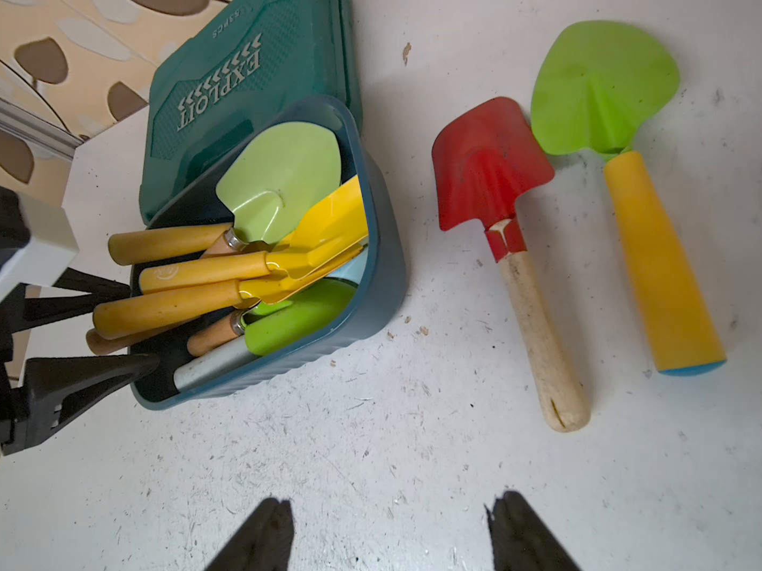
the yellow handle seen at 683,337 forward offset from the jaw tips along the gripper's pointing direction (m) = 0.075
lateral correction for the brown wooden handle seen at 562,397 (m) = right 0.087
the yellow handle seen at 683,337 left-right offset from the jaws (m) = right 0.131
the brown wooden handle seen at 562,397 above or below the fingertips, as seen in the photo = above
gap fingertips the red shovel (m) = 0.191
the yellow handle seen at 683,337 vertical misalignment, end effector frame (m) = up 0.008
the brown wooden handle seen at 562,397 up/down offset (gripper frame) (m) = down 0.026
